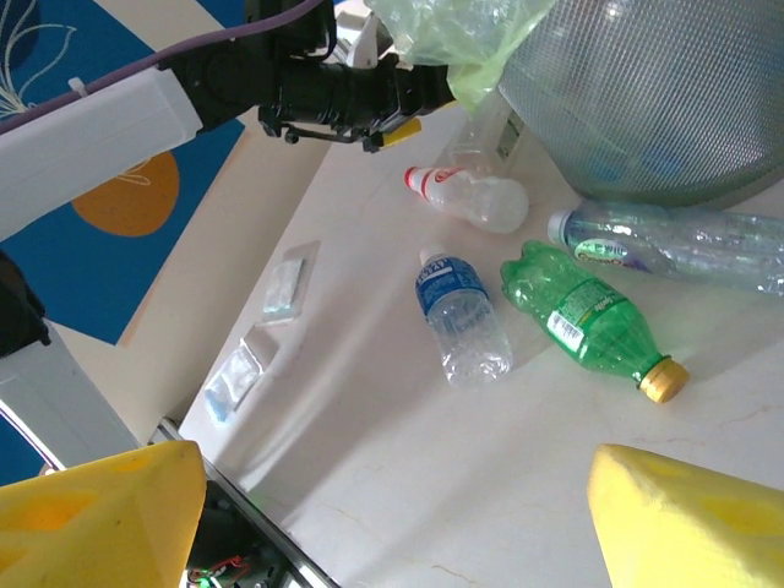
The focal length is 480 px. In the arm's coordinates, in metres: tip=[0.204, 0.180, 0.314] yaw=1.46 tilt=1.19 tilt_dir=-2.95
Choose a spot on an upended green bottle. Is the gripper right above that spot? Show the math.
Upended green bottle: at (594, 324)
Going straight down, the gripper lands at: (694, 583)
Offset right in the image ≈ -0.005 m
Offset up in the image ≈ 0.159 m
Image right, in the arm's axes = (cos(yaw), sin(yaw)) = (cos(1.46), sin(1.46)) = (0.111, 0.994)
Image up, in the arm's axes = (-sin(yaw), cos(yaw)) = (-0.994, 0.111)
Move = offset right × image right + offset up × image up = -0.005 × (0.111, 0.994) + 0.159 × (-0.994, 0.111) = (-0.159, 0.013) m
New position = tip + move = (0.204, 0.180) + (-0.159, 0.013) = (0.045, 0.193) m
Distance to move = √((-0.159)² + 0.013²) = 0.160 m
Lined up (within 0.02 m)? 0.160 ≥ 0.02, so no
